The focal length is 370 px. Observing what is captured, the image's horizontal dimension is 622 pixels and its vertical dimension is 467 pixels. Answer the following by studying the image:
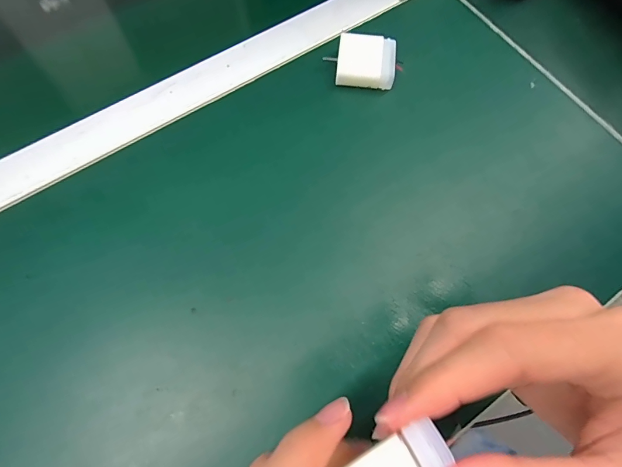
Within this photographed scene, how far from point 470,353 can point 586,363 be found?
0.037 metres

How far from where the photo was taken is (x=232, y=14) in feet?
4.808

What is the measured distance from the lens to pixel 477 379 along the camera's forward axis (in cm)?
12.7

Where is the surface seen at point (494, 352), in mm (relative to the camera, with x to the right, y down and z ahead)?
(62, 40, 128)

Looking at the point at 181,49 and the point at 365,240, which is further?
the point at 181,49

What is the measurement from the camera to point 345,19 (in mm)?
340

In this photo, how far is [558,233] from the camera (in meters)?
0.356

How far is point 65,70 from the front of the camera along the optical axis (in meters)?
1.440

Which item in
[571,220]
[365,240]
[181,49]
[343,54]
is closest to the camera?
[343,54]

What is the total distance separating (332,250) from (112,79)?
155.1 centimetres

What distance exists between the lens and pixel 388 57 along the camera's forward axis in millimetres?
305

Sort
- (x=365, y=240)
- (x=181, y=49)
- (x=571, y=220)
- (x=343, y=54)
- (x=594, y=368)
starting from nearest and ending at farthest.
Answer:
(x=594, y=368) < (x=343, y=54) < (x=571, y=220) < (x=365, y=240) < (x=181, y=49)

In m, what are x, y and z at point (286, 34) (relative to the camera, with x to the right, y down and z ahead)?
(-0.022, -0.179, 0.337)

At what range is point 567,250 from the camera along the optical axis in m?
0.357

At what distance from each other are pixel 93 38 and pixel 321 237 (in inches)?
59.61

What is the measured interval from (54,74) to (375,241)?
5.176 feet

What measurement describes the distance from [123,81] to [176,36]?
0.297m

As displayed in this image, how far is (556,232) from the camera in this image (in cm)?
35.7

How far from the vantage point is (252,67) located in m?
0.320

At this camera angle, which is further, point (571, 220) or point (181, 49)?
point (181, 49)

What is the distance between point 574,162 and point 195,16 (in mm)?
1580

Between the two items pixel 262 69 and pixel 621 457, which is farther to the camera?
pixel 262 69

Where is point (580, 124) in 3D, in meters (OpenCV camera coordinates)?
(0.222, -0.089, 0.310)
